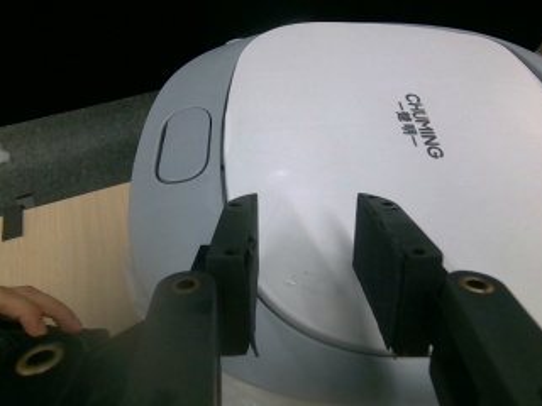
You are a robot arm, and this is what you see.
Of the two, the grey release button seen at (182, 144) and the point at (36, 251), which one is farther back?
point at (36, 251)
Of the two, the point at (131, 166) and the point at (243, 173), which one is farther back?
point at (131, 166)
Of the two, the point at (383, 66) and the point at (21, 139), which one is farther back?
point at (21, 139)
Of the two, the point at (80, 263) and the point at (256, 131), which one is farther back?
point at (80, 263)
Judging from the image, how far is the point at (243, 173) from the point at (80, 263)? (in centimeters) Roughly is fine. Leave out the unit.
33
